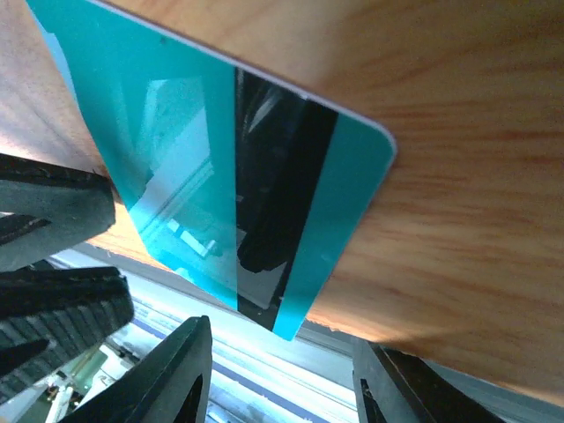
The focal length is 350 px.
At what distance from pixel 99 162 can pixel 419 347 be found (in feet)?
0.26

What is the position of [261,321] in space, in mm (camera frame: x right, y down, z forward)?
(-5, 33, 102)

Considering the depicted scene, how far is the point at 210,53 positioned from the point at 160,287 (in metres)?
0.15

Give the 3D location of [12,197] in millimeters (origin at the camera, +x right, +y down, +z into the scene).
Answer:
(-57, -2, 73)

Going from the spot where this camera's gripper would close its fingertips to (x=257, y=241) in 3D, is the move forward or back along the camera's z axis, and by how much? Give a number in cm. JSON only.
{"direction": "back", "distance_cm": 3.0}

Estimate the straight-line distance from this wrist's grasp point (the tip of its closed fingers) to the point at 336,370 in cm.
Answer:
3.9

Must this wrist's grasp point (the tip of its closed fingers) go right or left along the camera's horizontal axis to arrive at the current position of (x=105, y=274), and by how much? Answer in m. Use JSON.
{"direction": "left", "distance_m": 0.034}

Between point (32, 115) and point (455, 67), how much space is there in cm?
8.8

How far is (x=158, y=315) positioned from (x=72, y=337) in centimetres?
13.5

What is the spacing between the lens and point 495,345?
0.05 m

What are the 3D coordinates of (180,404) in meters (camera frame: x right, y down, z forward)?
(-0.021, 0.042, 0.074)

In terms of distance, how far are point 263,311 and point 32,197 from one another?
0.06 m

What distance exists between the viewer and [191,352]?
0.260 feet

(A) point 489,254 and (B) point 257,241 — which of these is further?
(B) point 257,241

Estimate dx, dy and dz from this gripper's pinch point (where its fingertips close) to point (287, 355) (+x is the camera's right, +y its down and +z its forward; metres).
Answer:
(0.003, 0.023, 0.039)

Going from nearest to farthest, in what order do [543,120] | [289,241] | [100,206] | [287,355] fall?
1. [543,120]
2. [289,241]
3. [100,206]
4. [287,355]

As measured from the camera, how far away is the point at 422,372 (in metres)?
0.06

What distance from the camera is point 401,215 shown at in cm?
4.2

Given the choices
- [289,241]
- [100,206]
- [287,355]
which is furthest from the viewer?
[287,355]

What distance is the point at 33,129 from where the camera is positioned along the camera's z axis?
8.5cm

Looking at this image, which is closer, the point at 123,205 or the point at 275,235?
the point at 275,235

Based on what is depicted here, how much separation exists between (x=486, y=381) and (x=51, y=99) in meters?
0.10

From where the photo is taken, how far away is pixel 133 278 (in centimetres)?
18.6

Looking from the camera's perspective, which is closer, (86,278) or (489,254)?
(489,254)

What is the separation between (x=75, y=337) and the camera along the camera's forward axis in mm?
65

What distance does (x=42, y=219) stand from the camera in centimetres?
8.4

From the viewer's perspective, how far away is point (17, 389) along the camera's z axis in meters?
0.07
